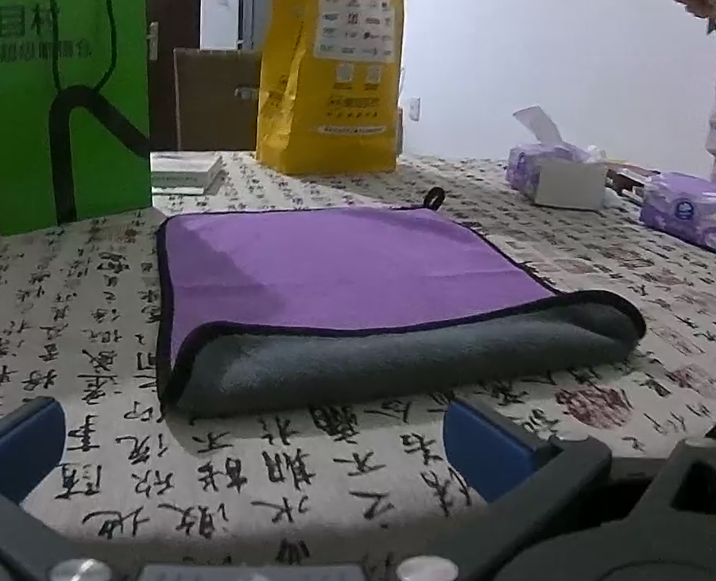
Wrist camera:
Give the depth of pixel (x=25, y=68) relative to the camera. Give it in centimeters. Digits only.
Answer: 44.6
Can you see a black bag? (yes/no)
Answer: No.
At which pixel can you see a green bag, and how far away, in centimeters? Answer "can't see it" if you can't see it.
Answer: (x=60, y=84), 47.8 centimetres
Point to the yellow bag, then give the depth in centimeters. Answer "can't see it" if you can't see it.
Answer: (x=330, y=61), 72.7 centimetres
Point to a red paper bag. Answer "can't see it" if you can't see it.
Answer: can't see it
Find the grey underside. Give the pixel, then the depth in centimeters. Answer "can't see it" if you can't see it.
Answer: (x=376, y=359), 30.2 centimetres
